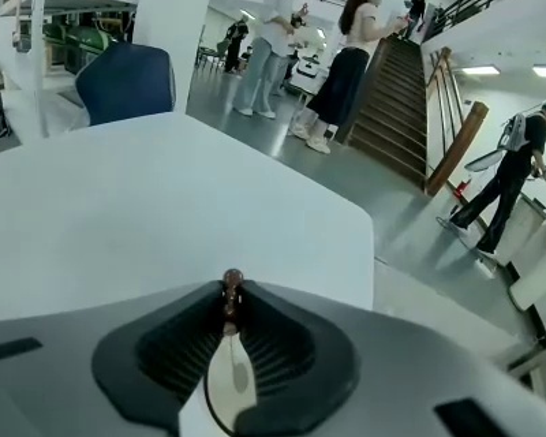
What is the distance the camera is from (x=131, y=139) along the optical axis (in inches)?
14.01

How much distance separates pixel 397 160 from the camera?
8.368 ft

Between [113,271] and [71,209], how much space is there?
0.118m

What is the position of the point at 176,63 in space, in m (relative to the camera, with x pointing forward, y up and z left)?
(0.751, 0.740, 0.447)

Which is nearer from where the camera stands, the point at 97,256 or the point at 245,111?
the point at 97,256

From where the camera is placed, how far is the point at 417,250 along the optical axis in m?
1.342

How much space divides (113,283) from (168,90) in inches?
29.83

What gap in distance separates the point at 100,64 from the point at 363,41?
1.848 meters

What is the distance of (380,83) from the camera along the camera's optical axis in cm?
302.8

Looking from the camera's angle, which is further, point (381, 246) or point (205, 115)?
point (205, 115)

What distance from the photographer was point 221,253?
264mm

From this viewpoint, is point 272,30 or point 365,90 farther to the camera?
point 365,90

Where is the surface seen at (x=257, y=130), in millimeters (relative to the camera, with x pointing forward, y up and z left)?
(1923, 869, 141)

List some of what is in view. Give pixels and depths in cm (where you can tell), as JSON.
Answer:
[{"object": "spoon", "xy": [232, 286]}, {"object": "staircase", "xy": [403, 100], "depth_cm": 297.8}]

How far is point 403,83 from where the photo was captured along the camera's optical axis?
10.332 ft

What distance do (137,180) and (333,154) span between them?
2129mm

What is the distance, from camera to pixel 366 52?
1.316m

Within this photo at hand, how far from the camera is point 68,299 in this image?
14.2cm
